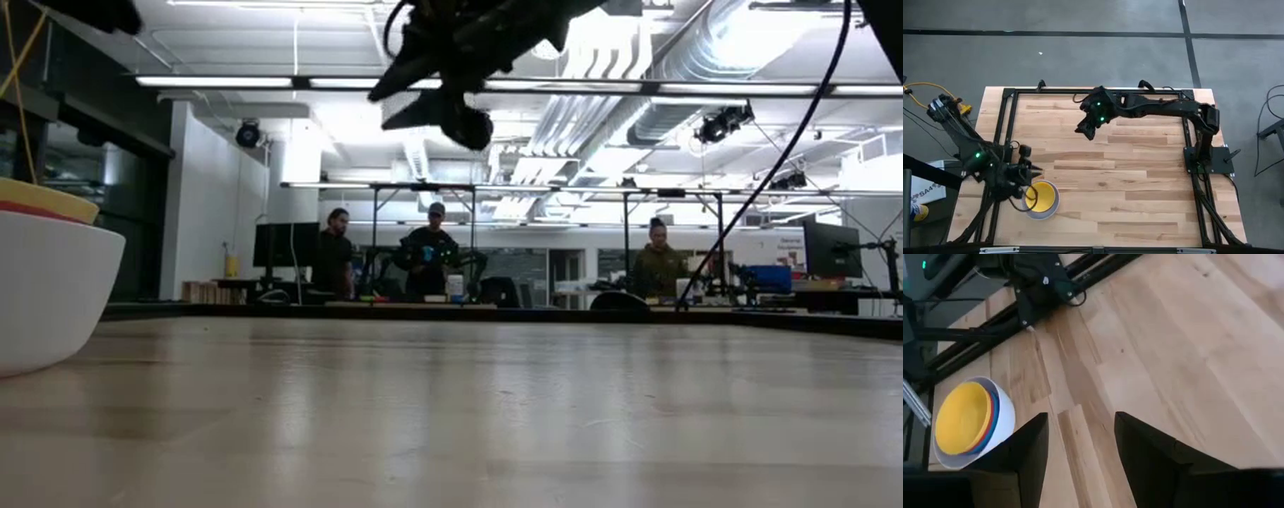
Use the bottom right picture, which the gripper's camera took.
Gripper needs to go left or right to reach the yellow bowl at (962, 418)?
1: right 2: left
2
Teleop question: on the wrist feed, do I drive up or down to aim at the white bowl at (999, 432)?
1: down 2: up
1
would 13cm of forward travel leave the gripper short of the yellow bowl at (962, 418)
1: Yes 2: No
1
